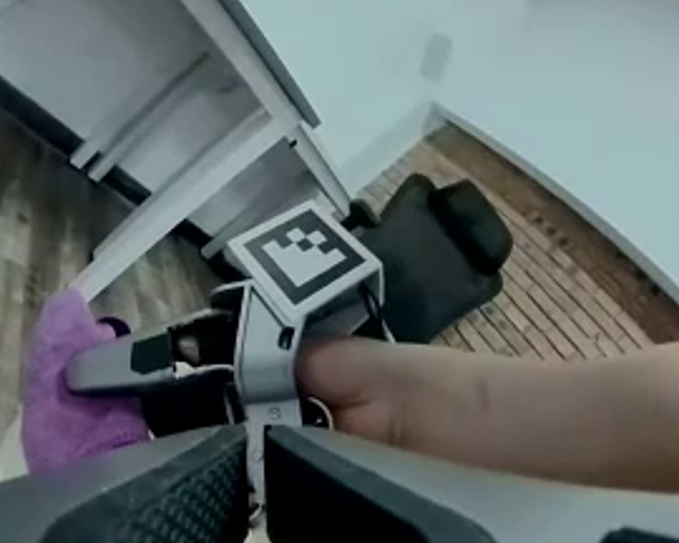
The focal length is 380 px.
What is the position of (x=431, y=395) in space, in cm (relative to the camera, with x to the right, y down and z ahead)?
(4.9, 6.5, 19.9)

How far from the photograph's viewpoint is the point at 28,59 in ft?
2.851

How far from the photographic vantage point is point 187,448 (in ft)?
0.281

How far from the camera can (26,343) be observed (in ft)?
1.973

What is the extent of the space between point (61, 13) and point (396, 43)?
4.421ft

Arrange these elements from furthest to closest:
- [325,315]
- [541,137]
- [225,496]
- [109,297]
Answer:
[541,137] > [109,297] > [325,315] > [225,496]

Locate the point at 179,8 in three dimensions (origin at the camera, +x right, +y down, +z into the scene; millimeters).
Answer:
(-501, -885, 1025)

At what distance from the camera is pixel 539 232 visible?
149.5 centimetres

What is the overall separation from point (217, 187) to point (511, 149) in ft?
4.238

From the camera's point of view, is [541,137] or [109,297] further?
[541,137]

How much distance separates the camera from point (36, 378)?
0.584ft

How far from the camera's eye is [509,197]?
5.240 feet

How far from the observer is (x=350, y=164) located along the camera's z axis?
1.826 meters

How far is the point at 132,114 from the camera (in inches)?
47.23

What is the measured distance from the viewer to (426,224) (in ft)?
4.297

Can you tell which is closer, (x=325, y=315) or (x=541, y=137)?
(x=325, y=315)

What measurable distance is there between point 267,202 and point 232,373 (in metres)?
1.703

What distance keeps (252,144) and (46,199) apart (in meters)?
0.716

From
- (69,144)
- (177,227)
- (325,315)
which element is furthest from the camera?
(177,227)

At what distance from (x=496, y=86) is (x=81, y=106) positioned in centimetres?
180.6

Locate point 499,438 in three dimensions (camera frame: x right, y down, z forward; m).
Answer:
(0.086, 0.087, 0.194)

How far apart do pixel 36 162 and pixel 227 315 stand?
125.6 cm

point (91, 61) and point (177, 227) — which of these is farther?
point (177, 227)
